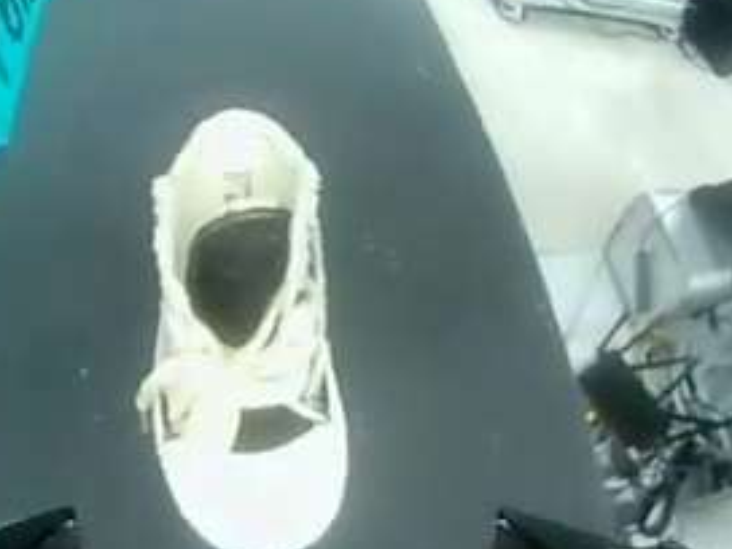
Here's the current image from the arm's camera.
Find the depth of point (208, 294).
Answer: around 27.0 centimetres
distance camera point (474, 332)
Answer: around 34.1 centimetres
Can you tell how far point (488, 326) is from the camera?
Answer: around 34.4 centimetres
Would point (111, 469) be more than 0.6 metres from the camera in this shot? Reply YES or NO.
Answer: NO
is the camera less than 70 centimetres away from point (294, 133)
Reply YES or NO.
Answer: YES
